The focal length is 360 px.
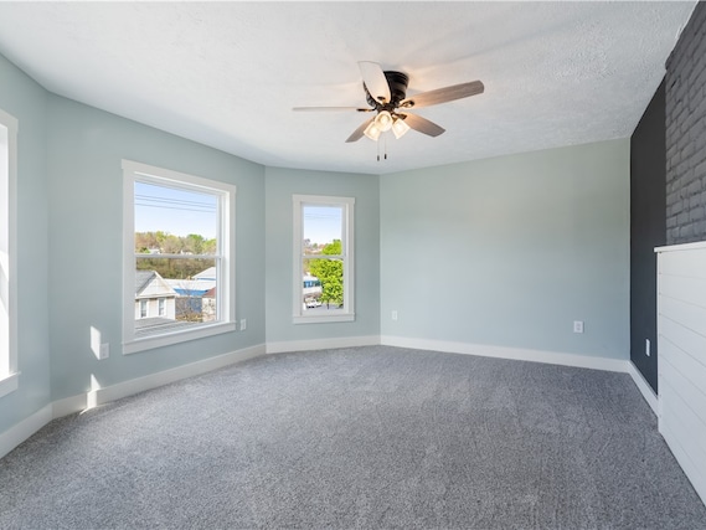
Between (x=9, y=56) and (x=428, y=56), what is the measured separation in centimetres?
252

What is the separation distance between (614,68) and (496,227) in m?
2.18

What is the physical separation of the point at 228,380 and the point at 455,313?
2.82 meters

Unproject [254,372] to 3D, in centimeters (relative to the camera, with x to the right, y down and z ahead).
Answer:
(-104, 114, 378)

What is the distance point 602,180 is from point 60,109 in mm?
4966

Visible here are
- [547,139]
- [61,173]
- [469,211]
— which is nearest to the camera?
[61,173]

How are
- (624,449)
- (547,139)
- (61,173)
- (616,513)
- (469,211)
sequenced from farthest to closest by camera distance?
(469,211)
(547,139)
(61,173)
(624,449)
(616,513)

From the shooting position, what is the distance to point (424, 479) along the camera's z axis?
192 cm

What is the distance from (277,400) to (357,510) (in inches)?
58.8

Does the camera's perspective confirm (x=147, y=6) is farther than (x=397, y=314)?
No

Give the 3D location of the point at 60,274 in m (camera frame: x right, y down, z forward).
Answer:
(-2.19, 0.07, 2.63)

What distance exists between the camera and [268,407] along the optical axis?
2870mm

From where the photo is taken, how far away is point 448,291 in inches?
184

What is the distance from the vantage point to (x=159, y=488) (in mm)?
1829

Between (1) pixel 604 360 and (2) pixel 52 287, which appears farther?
(1) pixel 604 360

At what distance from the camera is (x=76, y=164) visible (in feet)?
8.93

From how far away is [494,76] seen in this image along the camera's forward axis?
2449 millimetres

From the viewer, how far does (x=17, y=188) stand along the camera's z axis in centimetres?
224

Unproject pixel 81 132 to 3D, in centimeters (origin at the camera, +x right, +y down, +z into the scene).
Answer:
(-212, -104, 275)

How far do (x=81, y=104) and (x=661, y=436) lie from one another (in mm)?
4741

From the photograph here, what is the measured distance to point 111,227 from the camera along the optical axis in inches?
117

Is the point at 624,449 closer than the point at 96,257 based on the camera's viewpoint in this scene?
Yes

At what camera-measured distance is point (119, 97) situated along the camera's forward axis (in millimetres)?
2658
